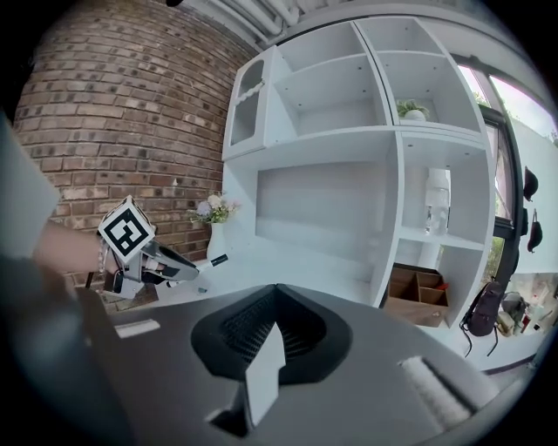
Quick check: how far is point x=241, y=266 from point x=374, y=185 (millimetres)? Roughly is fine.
about 727 millimetres

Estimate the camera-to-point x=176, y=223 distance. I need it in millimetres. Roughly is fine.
about 576 millimetres

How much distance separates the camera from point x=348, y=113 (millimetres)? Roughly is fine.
about 468 millimetres

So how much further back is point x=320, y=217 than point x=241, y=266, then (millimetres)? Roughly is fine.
about 98 millimetres

